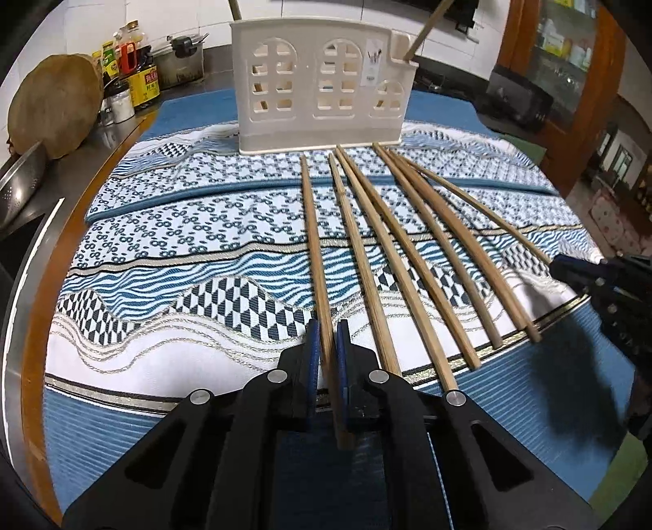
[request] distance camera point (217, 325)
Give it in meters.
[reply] It's about 0.130 m away.
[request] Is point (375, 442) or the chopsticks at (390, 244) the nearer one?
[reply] Point (375, 442) sits closer.
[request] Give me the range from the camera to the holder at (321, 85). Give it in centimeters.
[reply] Around 19.2 cm.
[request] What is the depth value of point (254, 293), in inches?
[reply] The depth is 5.7 in.
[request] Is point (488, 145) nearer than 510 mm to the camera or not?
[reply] yep
